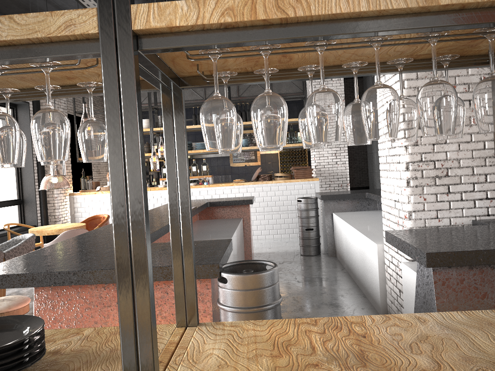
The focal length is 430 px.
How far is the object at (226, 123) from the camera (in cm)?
144.7
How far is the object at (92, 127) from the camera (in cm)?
147.2
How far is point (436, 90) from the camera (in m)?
1.081
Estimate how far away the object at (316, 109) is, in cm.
143.2
